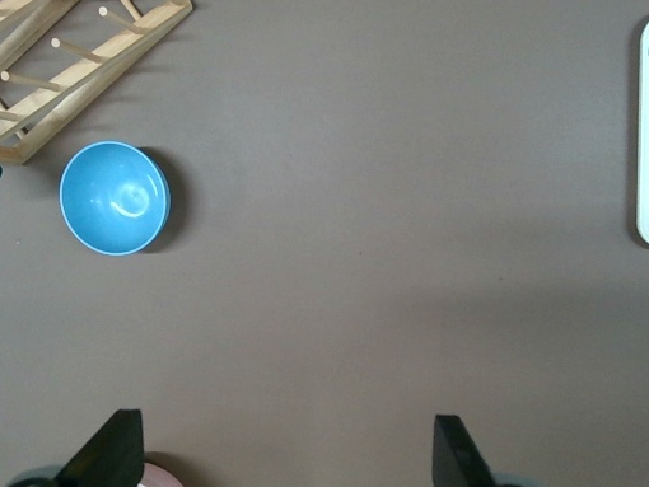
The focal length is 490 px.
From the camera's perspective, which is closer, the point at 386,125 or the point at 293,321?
the point at 386,125

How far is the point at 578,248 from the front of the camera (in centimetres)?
58.8

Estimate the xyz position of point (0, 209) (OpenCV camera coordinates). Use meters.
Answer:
(-0.435, -0.046, 0.655)

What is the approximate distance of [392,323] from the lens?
24.40 inches

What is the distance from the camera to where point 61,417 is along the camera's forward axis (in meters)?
0.682

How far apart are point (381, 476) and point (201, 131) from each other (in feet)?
1.651

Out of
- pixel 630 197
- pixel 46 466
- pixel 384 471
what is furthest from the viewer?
pixel 46 466

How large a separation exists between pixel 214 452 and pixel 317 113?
0.469 meters

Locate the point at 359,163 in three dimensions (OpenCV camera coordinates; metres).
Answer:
(0.042, -0.097, 0.601)

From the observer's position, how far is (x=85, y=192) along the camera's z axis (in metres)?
0.604

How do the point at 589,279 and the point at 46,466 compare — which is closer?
the point at 589,279

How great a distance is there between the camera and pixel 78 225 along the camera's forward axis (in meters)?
0.597

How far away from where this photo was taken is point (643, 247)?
0.580 m

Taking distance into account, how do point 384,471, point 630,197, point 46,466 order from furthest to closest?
point 46,466 → point 384,471 → point 630,197

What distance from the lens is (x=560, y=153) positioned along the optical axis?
57.7 cm

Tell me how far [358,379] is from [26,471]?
1.654ft

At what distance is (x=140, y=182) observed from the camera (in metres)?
0.614

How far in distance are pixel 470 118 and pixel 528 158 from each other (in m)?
0.083

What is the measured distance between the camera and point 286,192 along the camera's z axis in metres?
0.614

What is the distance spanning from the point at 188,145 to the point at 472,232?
366 millimetres

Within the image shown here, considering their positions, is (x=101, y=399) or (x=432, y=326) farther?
(x=101, y=399)

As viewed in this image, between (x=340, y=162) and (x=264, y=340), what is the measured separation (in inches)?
9.75

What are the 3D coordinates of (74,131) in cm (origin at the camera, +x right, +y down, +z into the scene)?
(-32.2, -14.4, 63.2)
